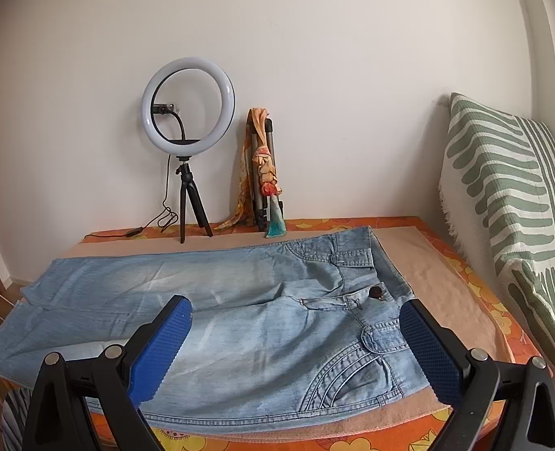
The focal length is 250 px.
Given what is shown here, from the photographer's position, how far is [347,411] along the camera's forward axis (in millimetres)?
233

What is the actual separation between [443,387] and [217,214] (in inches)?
29.90

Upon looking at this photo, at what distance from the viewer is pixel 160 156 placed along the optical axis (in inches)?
26.91

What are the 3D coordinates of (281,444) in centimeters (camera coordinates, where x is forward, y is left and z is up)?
(20.9, 0.1, -25.2)

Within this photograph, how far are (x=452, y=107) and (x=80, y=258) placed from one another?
1208 millimetres

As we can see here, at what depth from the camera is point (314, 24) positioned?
523 millimetres

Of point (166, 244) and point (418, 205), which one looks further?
point (418, 205)

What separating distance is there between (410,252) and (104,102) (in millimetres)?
998

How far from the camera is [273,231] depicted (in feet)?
2.208

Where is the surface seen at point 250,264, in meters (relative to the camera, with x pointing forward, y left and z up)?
(0.547, 0.060, -0.085)

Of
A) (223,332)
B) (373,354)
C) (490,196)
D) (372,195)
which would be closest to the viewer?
(373,354)

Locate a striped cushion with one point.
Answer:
(529, 231)

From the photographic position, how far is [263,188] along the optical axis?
2.044 feet

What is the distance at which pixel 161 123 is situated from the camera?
0.640 meters

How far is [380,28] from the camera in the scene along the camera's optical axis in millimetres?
514

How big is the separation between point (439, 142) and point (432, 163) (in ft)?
0.251

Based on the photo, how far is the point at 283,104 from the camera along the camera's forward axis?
2.066 ft

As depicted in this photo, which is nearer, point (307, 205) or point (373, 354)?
point (373, 354)

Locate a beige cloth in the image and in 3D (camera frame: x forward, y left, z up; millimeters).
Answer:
[447,288], at (427, -352, -132)
